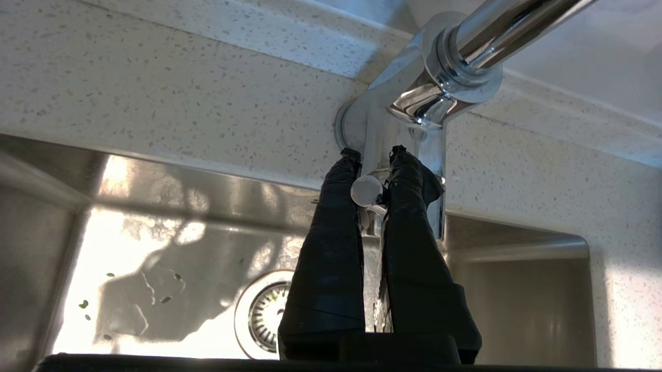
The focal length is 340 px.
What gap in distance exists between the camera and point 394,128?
15.7cm

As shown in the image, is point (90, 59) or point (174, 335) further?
point (174, 335)

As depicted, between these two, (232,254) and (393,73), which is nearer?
(393,73)

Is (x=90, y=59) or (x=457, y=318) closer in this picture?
(x=457, y=318)

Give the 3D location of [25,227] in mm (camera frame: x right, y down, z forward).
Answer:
(-248, 28, 271)

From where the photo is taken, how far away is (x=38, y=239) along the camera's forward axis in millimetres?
294

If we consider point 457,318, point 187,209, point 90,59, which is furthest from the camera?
point 187,209

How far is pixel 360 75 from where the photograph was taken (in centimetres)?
22.9

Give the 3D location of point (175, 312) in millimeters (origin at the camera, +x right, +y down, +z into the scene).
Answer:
(-172, 131, 367)

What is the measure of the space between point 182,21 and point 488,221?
0.843 feet

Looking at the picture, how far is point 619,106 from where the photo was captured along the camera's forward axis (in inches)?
9.95

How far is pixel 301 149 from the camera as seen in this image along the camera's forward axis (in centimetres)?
22.0

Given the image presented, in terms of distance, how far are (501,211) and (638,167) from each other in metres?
0.174

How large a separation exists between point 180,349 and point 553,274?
1.313 feet

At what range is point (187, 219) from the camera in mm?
379

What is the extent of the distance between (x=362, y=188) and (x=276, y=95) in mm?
131

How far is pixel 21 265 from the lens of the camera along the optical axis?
28.1cm

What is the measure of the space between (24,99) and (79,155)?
1.44 inches

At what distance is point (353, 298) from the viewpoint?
7.7 centimetres

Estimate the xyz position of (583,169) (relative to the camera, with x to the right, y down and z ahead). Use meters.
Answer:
(0.226, -0.021, 0.301)

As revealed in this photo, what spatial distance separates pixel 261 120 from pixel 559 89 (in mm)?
211

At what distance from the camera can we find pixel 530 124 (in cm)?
27.4

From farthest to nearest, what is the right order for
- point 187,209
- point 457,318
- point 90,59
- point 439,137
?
point 187,209, point 90,59, point 439,137, point 457,318
